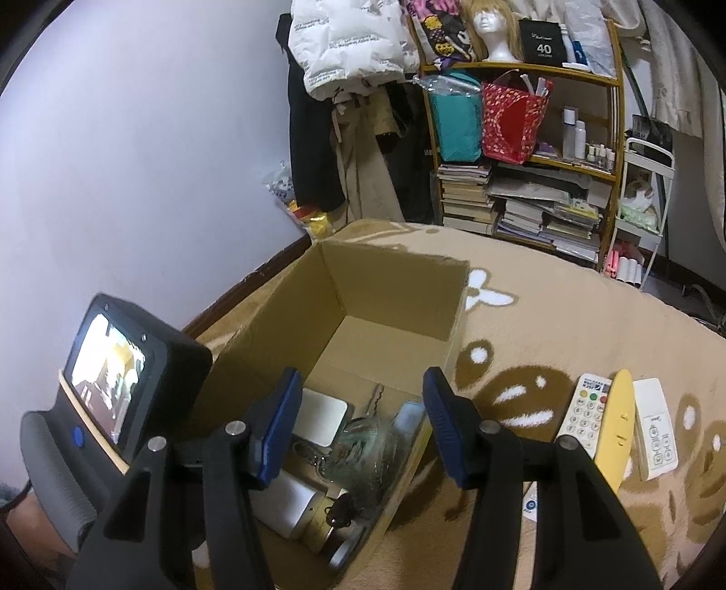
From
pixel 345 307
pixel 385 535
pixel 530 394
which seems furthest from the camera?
pixel 345 307

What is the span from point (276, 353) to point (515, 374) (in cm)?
22.7

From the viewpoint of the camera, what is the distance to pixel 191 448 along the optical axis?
6.7cm

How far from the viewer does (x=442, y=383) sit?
0.101 m

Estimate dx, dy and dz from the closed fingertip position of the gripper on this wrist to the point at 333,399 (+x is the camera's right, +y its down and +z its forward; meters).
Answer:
(-0.027, 0.051, 0.110)

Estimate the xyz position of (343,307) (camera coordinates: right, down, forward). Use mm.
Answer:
(-22, 6, 321)

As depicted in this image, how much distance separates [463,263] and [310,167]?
0.914 m

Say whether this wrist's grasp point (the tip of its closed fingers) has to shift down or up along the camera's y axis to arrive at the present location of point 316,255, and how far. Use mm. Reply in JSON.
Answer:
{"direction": "up", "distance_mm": 80}

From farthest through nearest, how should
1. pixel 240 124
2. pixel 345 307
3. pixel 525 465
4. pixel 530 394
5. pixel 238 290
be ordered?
pixel 238 290 > pixel 240 124 > pixel 345 307 > pixel 530 394 > pixel 525 465

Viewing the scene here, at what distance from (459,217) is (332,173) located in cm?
52.1

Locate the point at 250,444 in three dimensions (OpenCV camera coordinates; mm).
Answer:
(-34, 42, 71)

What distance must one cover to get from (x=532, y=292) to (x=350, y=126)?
866mm

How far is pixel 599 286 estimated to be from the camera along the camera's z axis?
0.288m

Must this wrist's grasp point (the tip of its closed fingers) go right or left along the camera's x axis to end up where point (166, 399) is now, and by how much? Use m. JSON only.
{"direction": "left", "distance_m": 0.075}

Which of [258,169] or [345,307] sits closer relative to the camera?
[345,307]

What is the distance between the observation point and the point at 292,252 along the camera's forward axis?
4.261 ft

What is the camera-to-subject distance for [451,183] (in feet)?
3.074

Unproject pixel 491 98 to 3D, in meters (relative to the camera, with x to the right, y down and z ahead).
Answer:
(0.384, -0.604, 0.607)

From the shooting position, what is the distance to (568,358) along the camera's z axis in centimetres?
23.1

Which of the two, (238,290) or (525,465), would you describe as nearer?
(525,465)

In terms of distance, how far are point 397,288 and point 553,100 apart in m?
1.046

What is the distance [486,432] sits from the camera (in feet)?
0.232

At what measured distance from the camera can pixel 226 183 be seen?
94.2 centimetres

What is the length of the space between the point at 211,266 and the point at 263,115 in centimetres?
66.6

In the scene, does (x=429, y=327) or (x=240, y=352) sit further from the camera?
(x=429, y=327)

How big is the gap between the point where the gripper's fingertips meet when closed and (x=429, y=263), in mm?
123

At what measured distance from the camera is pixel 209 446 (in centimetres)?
6.4
